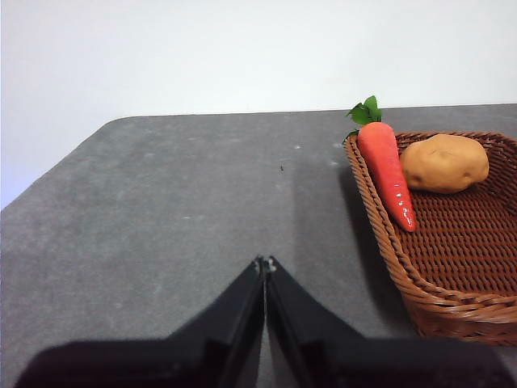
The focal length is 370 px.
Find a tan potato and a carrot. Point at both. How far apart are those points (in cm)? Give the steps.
Tan potato: at (444, 163), depth ≈ 39.2 cm
Carrot: at (376, 137), depth ≈ 42.3 cm
Gap in the image plane ≈ 7.1 cm
Depth gap = 42.3 − 39.2 = 3.1 cm
Straight-line distance = √(gap in the image plane² + depth gap²) = √(7.1² + 3.1²) = 7.7 cm
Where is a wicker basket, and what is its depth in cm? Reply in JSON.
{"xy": [453, 268], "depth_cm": 31.1}
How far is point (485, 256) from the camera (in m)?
0.323
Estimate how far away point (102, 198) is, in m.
0.464
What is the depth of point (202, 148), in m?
0.608
